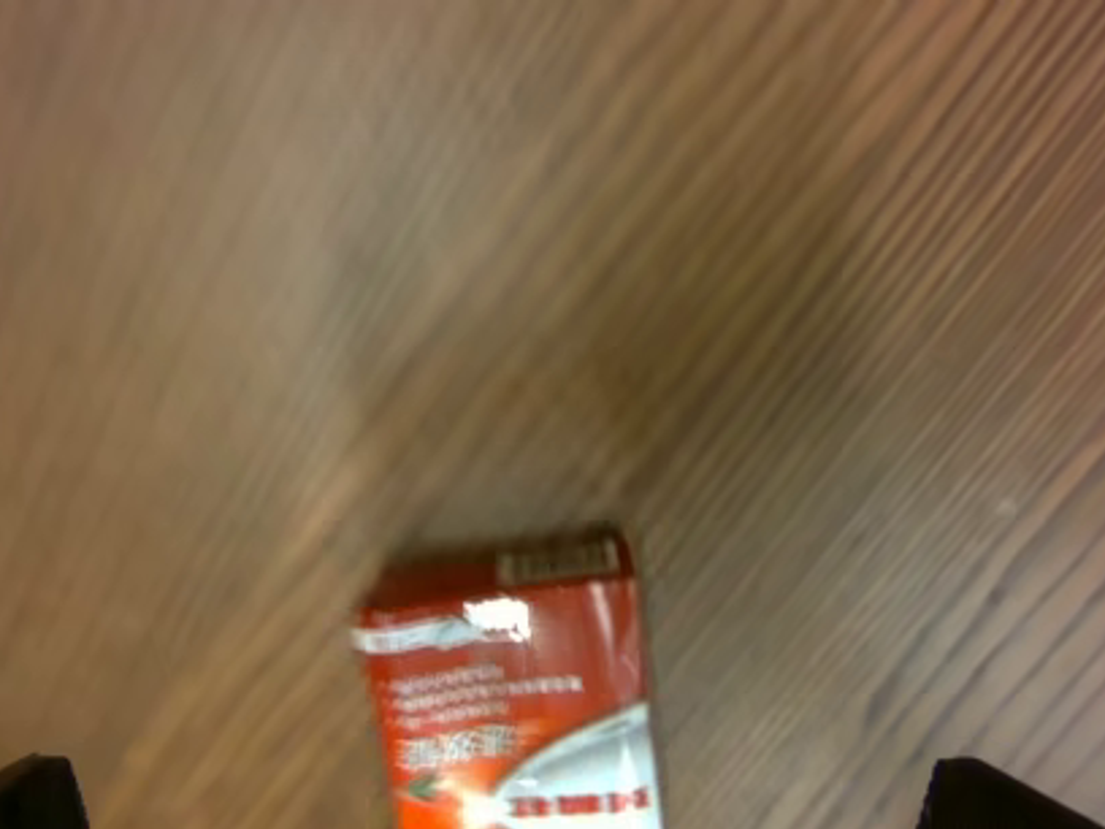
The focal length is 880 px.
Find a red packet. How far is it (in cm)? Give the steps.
Position in the image: (499, 638)
Edges: (384, 738), (644, 705)
Size in the image = sqrt((644 - 384)**2 + (738 - 705)**2) = 262 px
Real size ~ 6.8 cm
Distance from the camera = focal length * real size / size in the image = 880 * 6.8 / 262 = 22.8 cm
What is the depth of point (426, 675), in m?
0.224
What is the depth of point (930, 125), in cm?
21.6
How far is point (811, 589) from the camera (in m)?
0.245
